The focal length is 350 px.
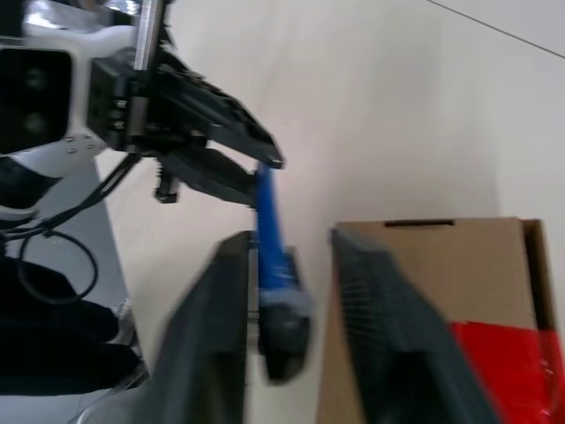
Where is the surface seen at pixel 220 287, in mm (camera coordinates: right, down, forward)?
(-11, 16, 71)

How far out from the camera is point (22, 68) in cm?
13.7

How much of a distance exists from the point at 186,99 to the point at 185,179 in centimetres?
3.7

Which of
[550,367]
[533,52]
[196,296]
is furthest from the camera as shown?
[533,52]

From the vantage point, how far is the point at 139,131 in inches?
6.29

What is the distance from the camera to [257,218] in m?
0.12

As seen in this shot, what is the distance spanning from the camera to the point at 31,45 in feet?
0.46

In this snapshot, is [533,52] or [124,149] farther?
[533,52]

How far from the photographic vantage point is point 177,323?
6.7 cm

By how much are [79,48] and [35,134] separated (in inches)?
1.70

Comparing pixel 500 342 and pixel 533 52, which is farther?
pixel 533 52

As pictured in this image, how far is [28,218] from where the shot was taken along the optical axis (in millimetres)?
279

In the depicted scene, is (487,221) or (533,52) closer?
(487,221)

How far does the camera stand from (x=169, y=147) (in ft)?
0.56

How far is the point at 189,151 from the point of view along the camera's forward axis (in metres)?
0.17

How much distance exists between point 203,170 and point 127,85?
0.157 feet

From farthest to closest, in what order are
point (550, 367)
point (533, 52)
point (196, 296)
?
point (533, 52) > point (550, 367) > point (196, 296)

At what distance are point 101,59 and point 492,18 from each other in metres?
0.31

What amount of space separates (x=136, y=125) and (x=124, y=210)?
0.780ft

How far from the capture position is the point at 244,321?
65mm

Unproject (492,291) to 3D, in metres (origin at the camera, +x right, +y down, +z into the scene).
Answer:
(0.092, 0.034, 0.147)

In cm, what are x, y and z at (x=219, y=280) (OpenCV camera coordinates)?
(-1.2, 1.5, 7.3)

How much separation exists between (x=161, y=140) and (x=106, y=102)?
0.03m
